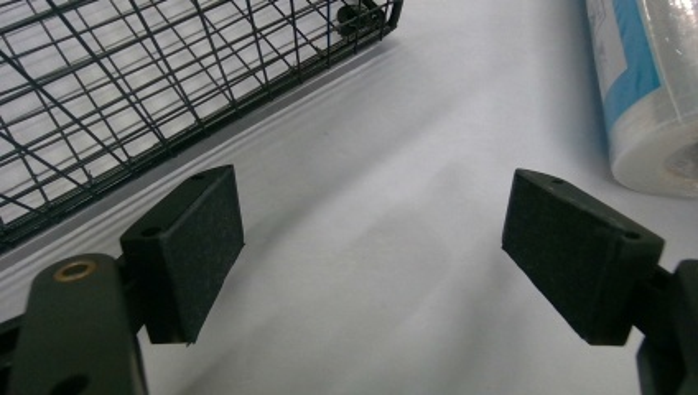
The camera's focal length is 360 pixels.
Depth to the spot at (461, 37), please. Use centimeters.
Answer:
15.6
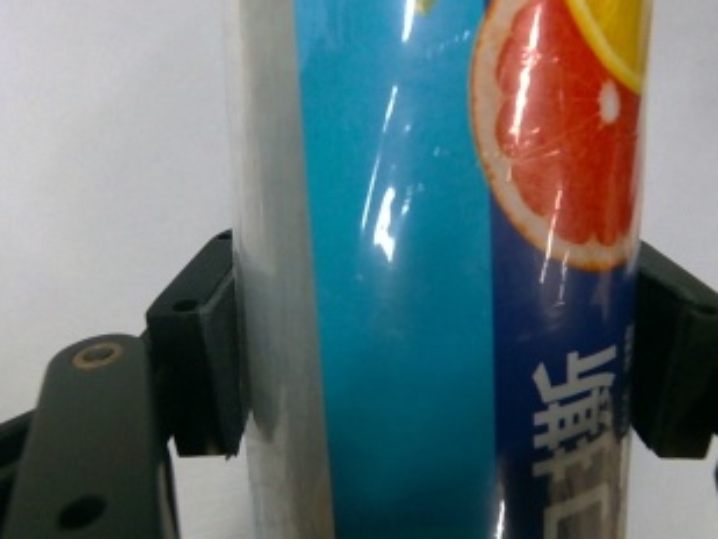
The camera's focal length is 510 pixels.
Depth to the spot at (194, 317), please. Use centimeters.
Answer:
7.6
